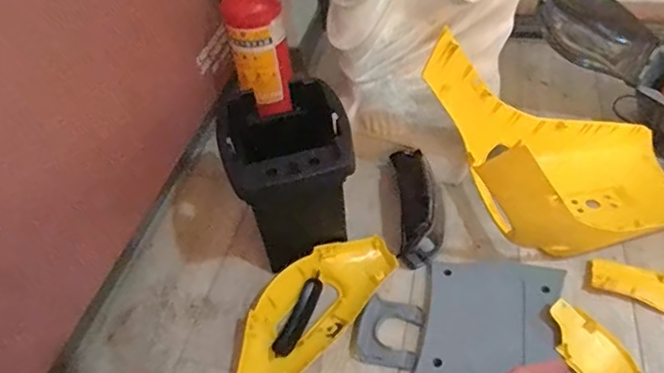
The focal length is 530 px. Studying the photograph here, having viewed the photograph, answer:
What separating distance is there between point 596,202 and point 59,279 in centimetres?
104.8

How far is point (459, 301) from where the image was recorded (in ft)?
3.32

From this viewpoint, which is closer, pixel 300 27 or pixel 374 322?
pixel 374 322

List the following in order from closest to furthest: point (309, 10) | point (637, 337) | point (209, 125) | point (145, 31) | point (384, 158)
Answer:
point (637, 337), point (145, 31), point (384, 158), point (209, 125), point (309, 10)

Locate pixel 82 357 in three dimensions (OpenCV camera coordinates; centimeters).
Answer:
(-45.1, 30.9, 95.8)

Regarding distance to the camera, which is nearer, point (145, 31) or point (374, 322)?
point (374, 322)

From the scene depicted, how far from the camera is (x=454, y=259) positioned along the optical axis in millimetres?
1064

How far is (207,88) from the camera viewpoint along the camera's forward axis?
1.31 metres

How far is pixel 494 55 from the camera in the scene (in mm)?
1221

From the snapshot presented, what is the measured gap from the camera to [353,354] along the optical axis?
947 millimetres

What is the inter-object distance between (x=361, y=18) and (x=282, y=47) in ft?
0.66

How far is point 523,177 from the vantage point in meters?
0.77

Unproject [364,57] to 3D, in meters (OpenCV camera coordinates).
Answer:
(0.072, -0.287, 1.166)

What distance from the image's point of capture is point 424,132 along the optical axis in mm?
1194

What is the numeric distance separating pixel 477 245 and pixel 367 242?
0.752 ft

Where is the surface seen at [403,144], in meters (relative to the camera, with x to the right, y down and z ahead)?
(0.166, -0.098, 1.225)

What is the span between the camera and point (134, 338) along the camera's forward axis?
3.256 feet

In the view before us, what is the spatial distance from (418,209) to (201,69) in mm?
616

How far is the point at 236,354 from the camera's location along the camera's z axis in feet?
3.15

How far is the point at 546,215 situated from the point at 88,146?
0.78 metres

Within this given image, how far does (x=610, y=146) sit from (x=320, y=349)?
2.497 feet

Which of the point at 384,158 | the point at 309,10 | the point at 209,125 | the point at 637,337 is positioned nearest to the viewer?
the point at 637,337

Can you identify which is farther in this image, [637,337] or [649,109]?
[649,109]
